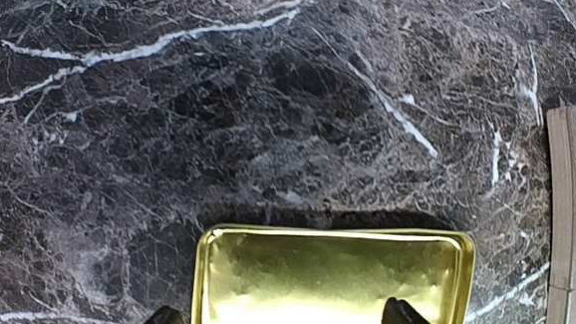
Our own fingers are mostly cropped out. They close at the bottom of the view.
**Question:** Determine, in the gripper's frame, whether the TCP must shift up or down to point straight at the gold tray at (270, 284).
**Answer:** Down

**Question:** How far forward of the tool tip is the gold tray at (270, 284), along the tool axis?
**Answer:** Approx. 0.077 m

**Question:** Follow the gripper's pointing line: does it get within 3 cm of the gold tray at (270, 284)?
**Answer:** No

